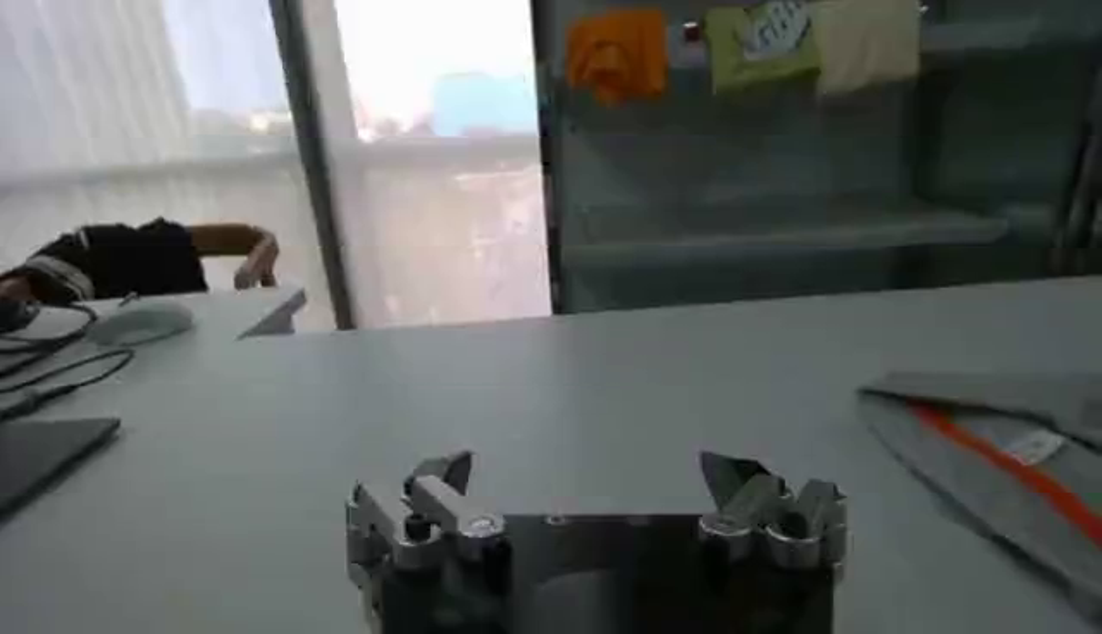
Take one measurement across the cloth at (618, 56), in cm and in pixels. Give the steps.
True size ≈ 17.7 cm
Endpoints: (569, 56), (667, 56)
Apparent size = 667 - 569 = 98 px
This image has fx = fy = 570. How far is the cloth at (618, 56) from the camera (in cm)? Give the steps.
Depth = focal length * true size / apparent size = 570 * 17.7 / 98 = 102.9 cm
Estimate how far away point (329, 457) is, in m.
0.388
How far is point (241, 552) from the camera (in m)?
0.307
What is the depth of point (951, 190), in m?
1.328
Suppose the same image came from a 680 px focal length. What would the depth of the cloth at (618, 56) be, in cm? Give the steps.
Depth = focal length * true size / apparent size = 680 * 17.7 / 98 = 122.8 cm
